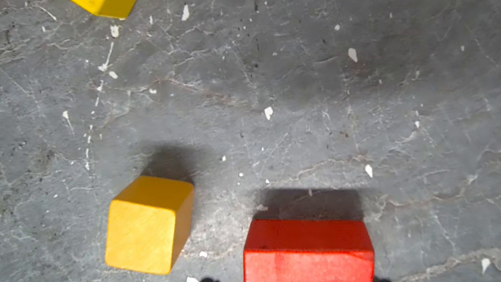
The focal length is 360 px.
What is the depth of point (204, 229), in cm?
19.1
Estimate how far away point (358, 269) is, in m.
0.162
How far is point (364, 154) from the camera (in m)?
0.186
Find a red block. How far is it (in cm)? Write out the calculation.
Location: (309, 261)
Endpoints: (243, 266), (373, 267)
Apparent size = √((373 - 243)² + (267 - 266)²) = 130 px
Actual size ≈ 5.9 cm
Depth = focal length · actual size / apparent size = 360 · 5.9 / 130 = 16.3 cm
